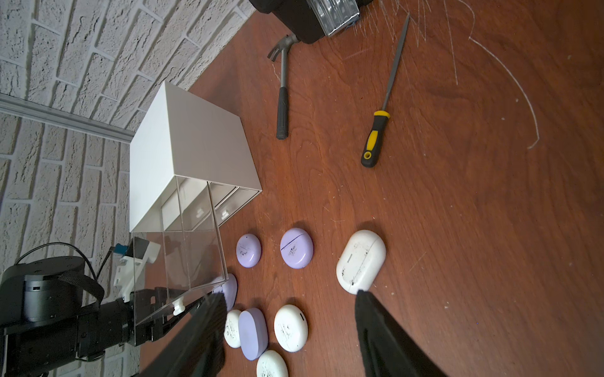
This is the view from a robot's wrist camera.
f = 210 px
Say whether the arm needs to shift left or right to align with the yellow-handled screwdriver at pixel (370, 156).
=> right
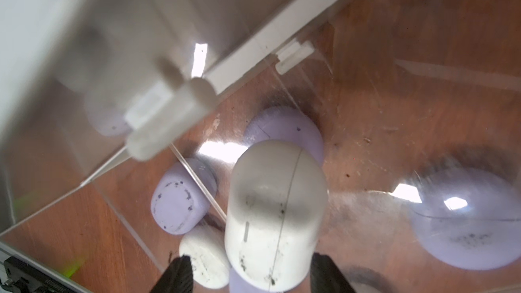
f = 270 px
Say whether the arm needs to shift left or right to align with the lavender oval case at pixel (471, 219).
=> right
